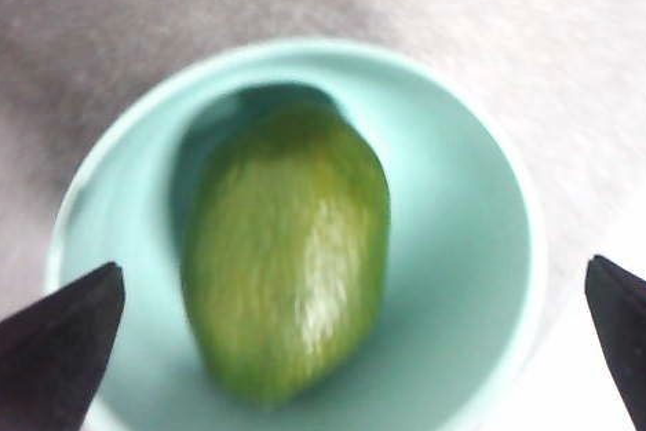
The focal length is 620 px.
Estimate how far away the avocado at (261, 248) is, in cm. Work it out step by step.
Actual size ≈ 5.5 cm
Edges: (184, 241), (384, 261)
Size in pixels = √((384 − 184)² + (261 − 241)²) = 201 px
Distance = focal length × actual size ÷ size in pixels = 620 × 5.5 ÷ 201 = 17.0 cm
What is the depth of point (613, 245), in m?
0.236
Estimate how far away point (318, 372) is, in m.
0.166
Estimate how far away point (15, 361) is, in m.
0.089
